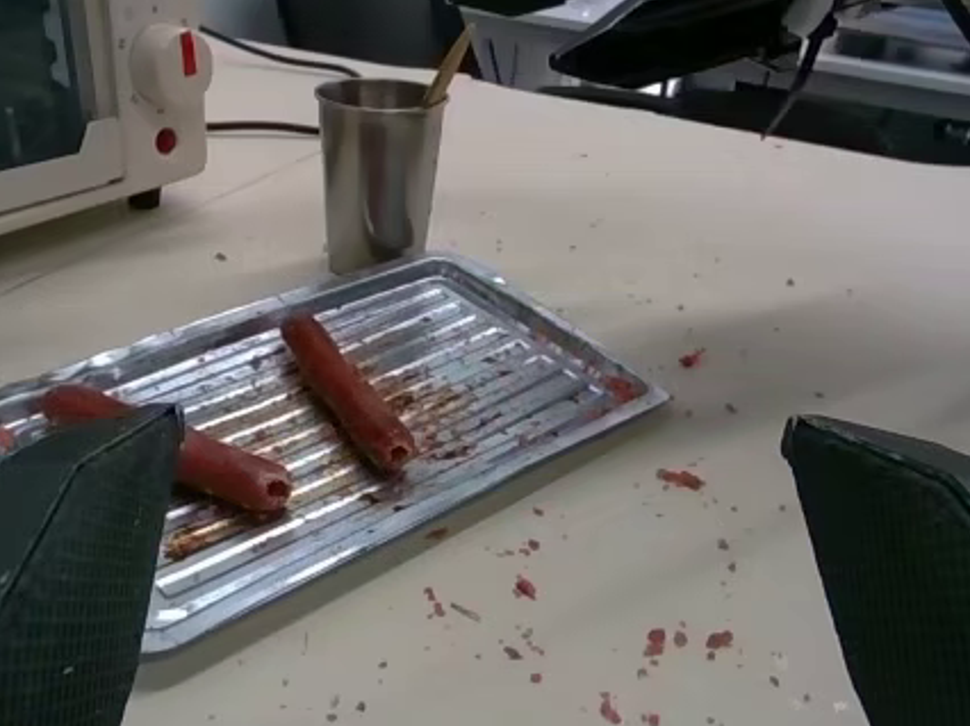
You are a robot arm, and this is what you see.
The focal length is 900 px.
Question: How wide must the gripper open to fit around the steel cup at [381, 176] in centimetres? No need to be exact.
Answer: 5 cm

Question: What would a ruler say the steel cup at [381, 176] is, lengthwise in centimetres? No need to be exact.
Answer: 8 cm

